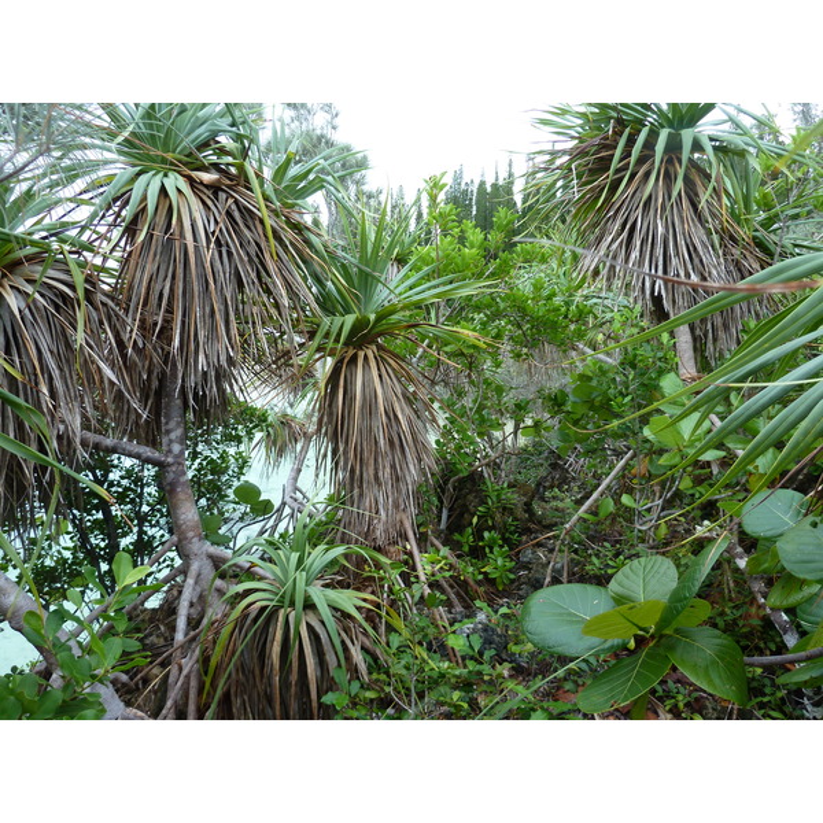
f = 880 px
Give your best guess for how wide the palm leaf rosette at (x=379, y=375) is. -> 0.77 m.
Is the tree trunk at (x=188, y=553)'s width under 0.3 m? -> Yes.
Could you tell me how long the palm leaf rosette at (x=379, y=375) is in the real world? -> 1.58 m.
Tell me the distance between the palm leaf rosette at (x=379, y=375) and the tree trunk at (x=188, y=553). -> 1.16 m.
